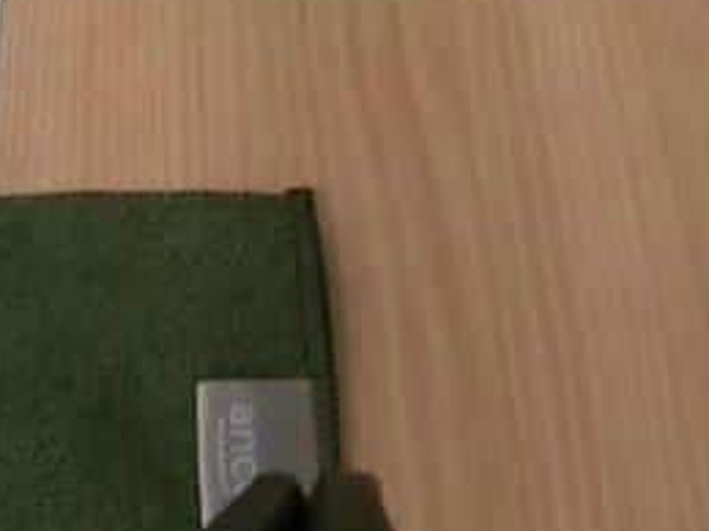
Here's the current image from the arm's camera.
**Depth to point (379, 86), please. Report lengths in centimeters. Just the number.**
27.1

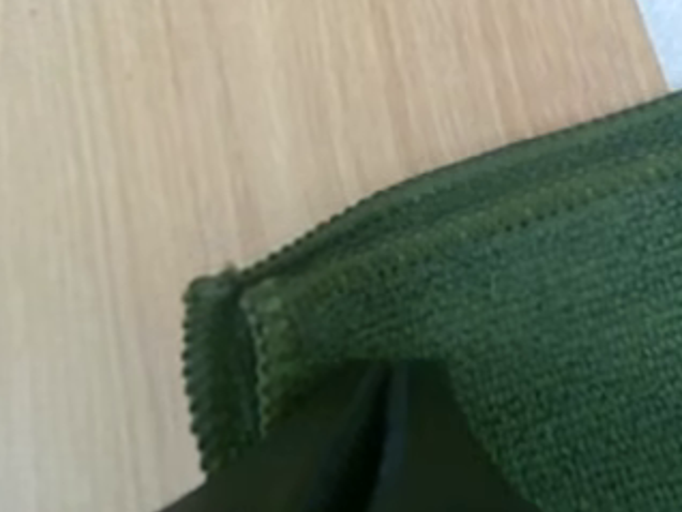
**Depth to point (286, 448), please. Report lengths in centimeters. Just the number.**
9.5

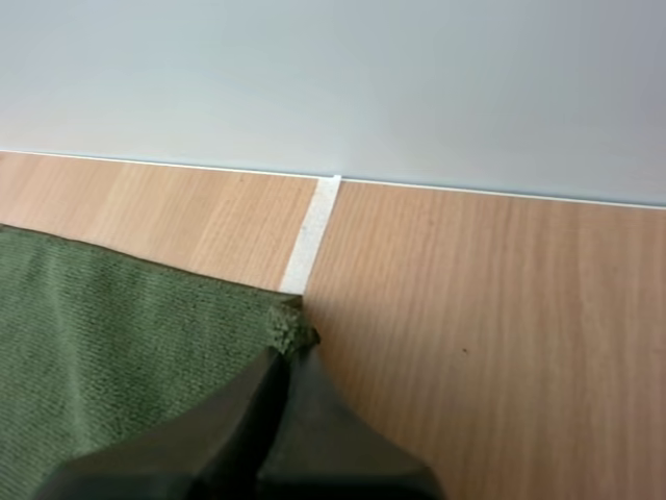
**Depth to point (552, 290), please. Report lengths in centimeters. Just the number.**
14.4

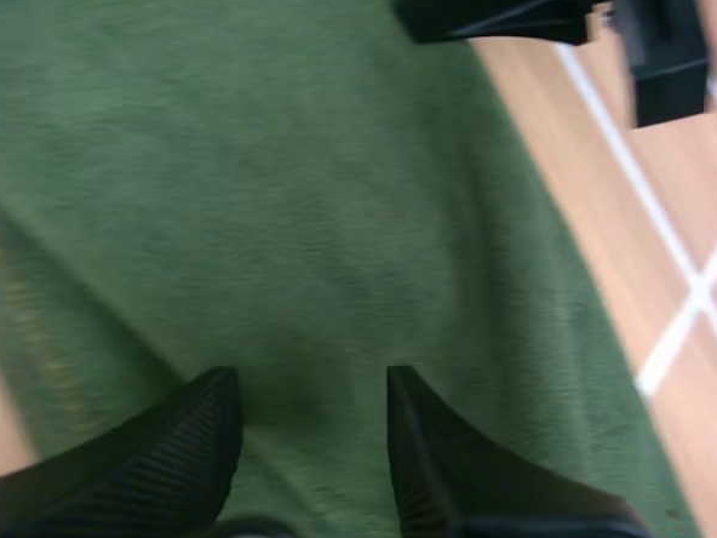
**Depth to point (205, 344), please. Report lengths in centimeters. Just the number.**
12.7

